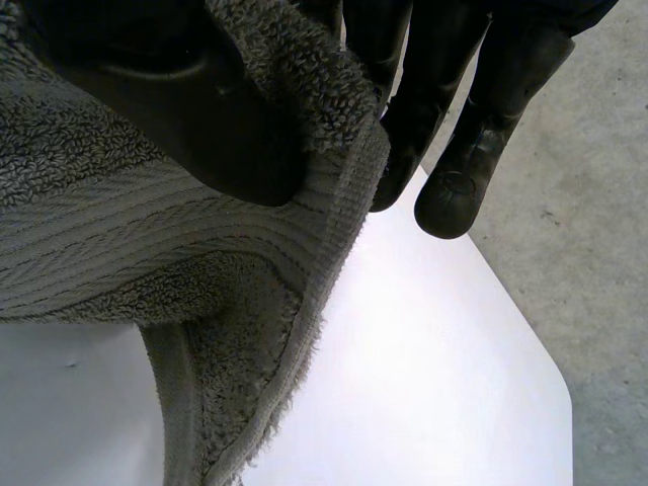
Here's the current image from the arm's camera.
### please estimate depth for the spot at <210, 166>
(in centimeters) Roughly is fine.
8 centimetres.

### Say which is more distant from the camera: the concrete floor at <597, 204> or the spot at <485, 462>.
The concrete floor at <597, 204>.

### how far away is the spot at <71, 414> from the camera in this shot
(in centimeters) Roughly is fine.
15 centimetres.

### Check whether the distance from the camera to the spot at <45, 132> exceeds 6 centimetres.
Yes.

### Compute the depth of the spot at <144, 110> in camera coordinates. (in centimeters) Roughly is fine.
6 centimetres.

